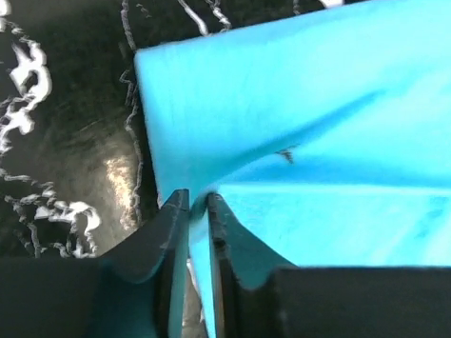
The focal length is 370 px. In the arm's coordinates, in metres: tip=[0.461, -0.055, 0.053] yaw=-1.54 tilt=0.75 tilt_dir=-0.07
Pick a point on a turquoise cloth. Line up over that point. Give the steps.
Turquoise cloth: at (378, 96)
Where the gripper would land: (192, 185)
Offset right in the image ≈ 0.090 m
Offset up in the image ≈ 0.045 m
Image right, in the arm's axes = (cos(yaw), sin(yaw)) = (cos(-1.54), sin(-1.54)) = (0.031, -1.000)
Image up, in the arm's axes = (-sin(yaw), cos(yaw)) = (1.000, 0.031)
Move = offset right · image right + offset up · image up = 0.090 · (0.031, -1.000) + 0.045 · (1.000, 0.031) = (0.048, -0.089) m
New position = tip + move = (0.461, -0.055) + (0.048, -0.089) = (0.509, -0.144) m
Length of the move = √(0.048² + (-0.089)²) = 0.101 m
Lined up before the move (within 0.02 m)? 0.101 ≥ 0.02, so no
